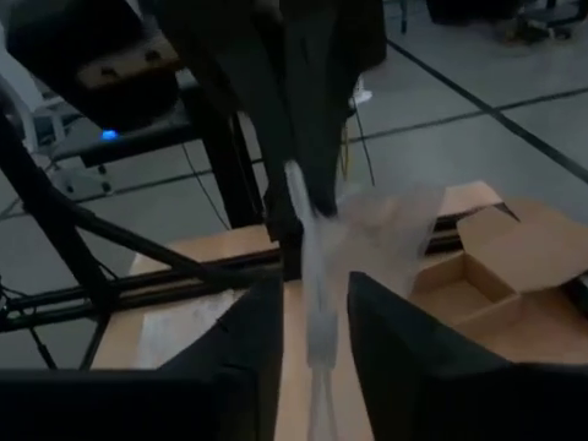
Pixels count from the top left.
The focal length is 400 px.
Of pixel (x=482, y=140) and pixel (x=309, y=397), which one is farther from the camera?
pixel (x=482, y=140)
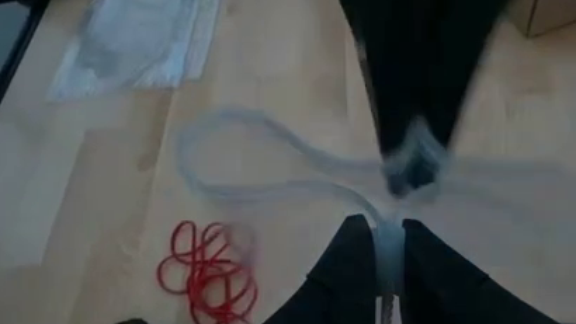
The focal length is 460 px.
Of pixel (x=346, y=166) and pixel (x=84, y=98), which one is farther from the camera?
pixel (x=84, y=98)
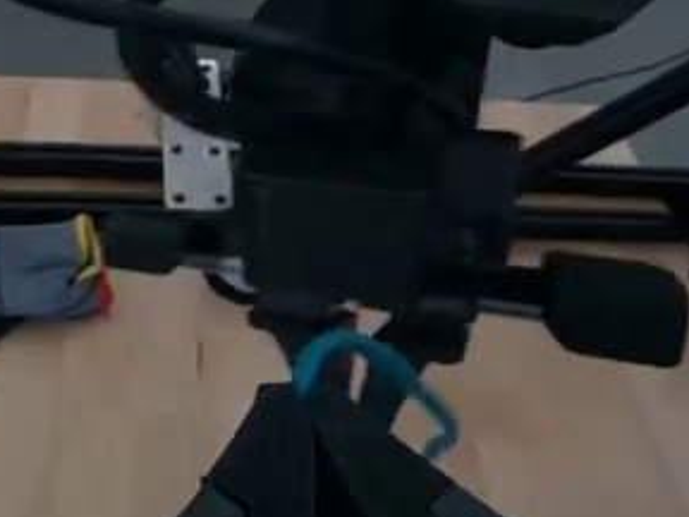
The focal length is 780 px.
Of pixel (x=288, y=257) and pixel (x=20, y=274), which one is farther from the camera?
pixel (x=20, y=274)
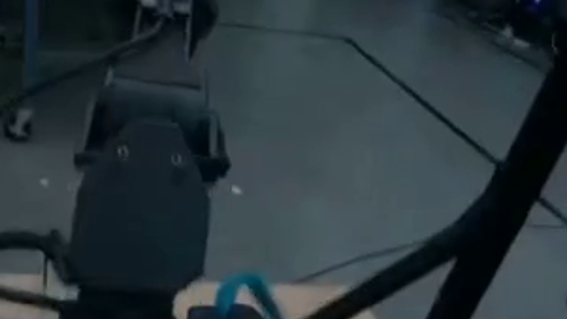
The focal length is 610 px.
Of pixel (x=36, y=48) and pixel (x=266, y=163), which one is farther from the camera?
pixel (x=266, y=163)
